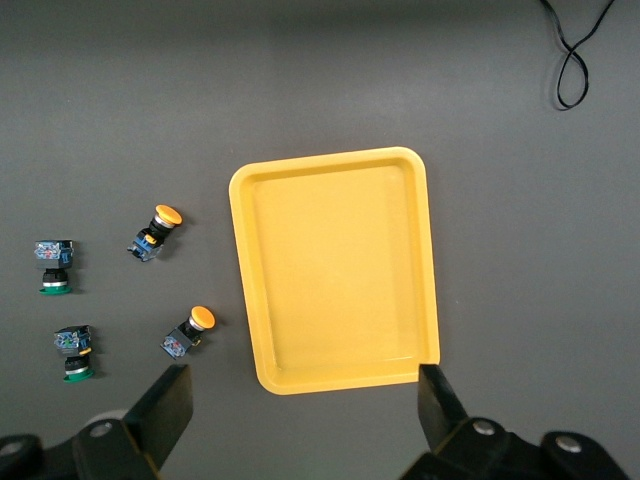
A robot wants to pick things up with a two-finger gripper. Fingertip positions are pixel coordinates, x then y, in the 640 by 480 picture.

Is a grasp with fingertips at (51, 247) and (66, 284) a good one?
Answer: No

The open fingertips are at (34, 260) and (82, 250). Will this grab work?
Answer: Yes

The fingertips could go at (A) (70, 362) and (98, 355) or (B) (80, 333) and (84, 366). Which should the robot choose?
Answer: A

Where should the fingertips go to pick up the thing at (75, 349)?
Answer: [[63, 358], [103, 360]]

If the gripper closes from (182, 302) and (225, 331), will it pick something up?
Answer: Yes

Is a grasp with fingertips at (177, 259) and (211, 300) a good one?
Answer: No

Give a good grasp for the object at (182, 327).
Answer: [[176, 317], [207, 345]]

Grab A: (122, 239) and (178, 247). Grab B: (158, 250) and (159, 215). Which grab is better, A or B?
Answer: A

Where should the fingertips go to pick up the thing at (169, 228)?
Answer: [[145, 221], [172, 245]]

